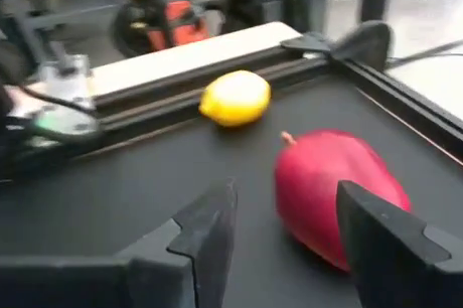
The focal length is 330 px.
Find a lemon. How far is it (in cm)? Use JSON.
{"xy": [236, 97], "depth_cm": 30.9}
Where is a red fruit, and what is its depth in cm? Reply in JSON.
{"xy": [314, 186], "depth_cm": 19.0}
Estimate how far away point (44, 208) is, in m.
0.264
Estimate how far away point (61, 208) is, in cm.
26.3
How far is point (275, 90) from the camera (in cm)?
37.1
